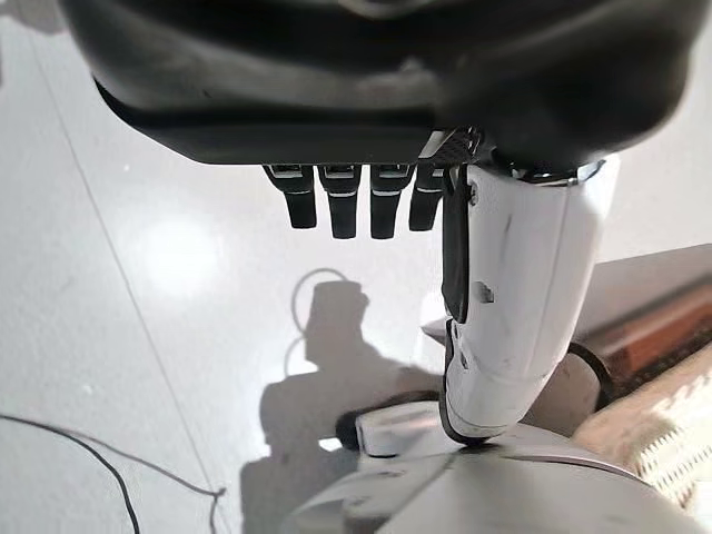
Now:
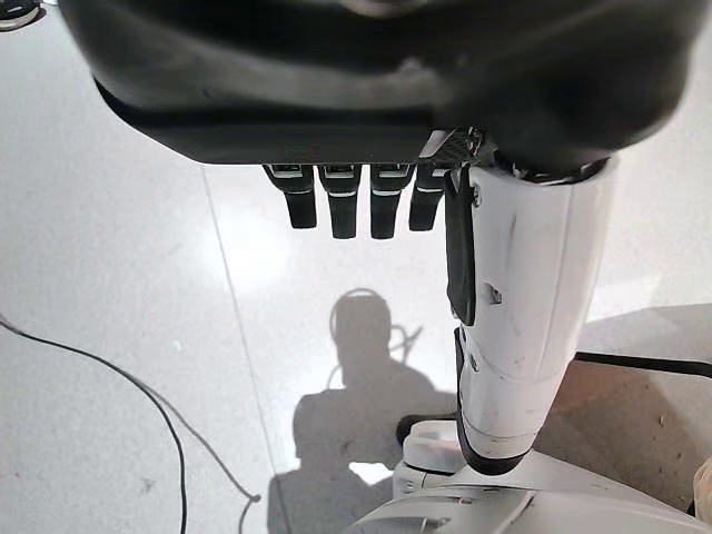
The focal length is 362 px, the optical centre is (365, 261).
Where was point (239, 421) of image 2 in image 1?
[171, 455]
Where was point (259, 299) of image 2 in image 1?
[175, 325]
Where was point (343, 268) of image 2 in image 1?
[262, 278]
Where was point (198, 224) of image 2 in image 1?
[92, 252]
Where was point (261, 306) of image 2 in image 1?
[178, 331]
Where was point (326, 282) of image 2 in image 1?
[246, 295]
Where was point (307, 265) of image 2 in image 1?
[223, 280]
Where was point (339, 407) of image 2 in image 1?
[276, 420]
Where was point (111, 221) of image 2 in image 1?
out of view
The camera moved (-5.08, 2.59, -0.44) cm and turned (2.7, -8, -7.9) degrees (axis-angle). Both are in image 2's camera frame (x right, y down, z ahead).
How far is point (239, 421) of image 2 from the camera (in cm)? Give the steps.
In image 1: (171, 455)
Lens distortion: small
Corrected for the turn = (171, 455) rotated by (-2.7, 8, 7.9) degrees = (204, 439)
Shift in x = 204 - 239 = -35 px
Pixels from centre = 204 - 365 = -161 px
Depth = (focal length * move right - pixels from centre * move ahead) / shift = (362 * (-5.08) - (-161) * (-0.44)) / (-35) = (-1838.96 - 70.84) / (-35) = -1909.8 / (-35) = 54.6 cm
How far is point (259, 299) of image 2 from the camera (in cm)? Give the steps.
In image 1: (175, 325)
Lens distortion: small
Corrected for the turn = (175, 325) rotated by (-2.7, 8, 7.9) degrees = (227, 316)
Shift in x = 227 - 259 = -32 px
Pixels from centre = 227 - 365 = -138 px
Depth = (focal length * move right - pixels from centre * move ahead) / shift = (362 * (-5.08) - (-138) * (-0.44)) / (-32) = (-1838.96 - 60.72) / (-32) = -1899.68 / (-32) = 59.4 cm
